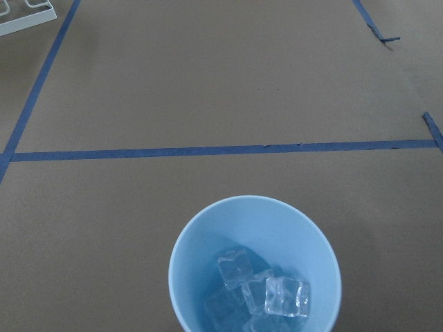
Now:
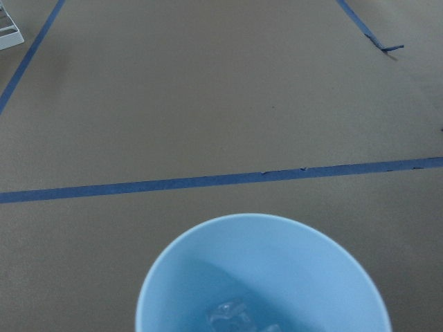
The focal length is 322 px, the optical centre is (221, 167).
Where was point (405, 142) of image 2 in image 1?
[388, 126]
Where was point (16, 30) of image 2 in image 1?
[50, 7]
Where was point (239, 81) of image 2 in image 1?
[249, 64]
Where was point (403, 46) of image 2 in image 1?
[400, 38]
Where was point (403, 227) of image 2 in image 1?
[376, 195]
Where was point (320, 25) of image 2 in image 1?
[327, 13]
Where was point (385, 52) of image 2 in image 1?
[383, 43]
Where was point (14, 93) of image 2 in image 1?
[53, 66]
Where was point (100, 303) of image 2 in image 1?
[133, 238]
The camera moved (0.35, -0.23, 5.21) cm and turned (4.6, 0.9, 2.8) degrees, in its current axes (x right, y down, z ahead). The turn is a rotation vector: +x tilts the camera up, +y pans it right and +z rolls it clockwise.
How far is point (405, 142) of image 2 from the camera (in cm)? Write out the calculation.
Match in image 1: (388, 126)
Lens distortion: small
With the camera's turn undone = (388, 126) rotated by (-4.6, -0.9, -2.8) degrees = (379, 144)
Shift in x = 379 - 405 = -26 px
Pixels from centre = 379 - 221 = 158 px
Depth = (focal length · move right - pixels from centre · move ahead) / shift = (322 · 0.35 - 158 · 5.21) / (-26) = (112.7 - 823.18) / (-26) = -710.48 / (-26) = 27.3 cm
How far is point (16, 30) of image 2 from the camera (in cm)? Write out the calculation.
Match in image 1: (50, 7)
Lens distortion: small
With the camera's turn undone = (50, 7) rotated by (-4.6, -0.9, -2.8) degrees = (43, 45)
Shift in x = 43 - 16 = 27 px
Pixels from centre = 43 - 221 = -178 px
Depth = (focal length · move right - pixels from centre · move ahead) / shift = (322 · 0.35 - (-178) · 5.21) / 27 = (112.7 - (-927.38)) / 27 = 1040.08 / 27 = 38.5 cm
